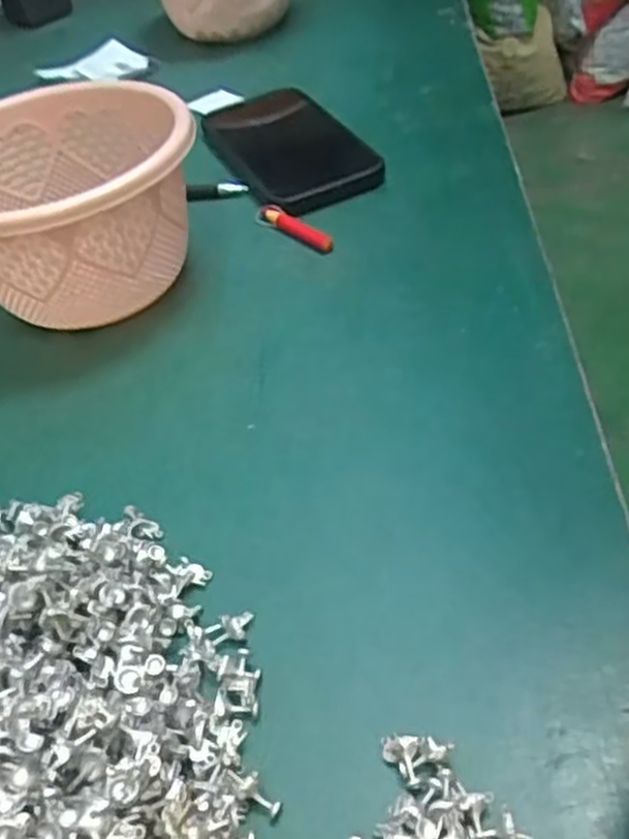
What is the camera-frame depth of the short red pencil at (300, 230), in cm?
48.2
